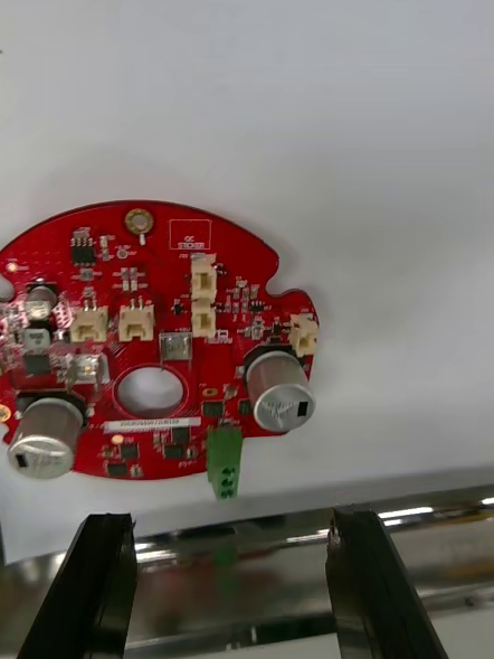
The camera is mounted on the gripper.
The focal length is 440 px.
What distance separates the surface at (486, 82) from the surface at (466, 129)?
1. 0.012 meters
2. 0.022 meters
1. 0.012 meters

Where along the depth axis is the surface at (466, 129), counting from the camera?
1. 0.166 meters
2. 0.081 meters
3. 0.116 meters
3. 0.116 meters

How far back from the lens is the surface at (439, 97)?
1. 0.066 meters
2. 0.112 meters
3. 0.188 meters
2. 0.112 meters

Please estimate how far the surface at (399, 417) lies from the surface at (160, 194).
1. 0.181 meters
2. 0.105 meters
2. 0.105 meters

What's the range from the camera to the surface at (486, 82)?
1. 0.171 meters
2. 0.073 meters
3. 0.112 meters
3. 0.112 meters

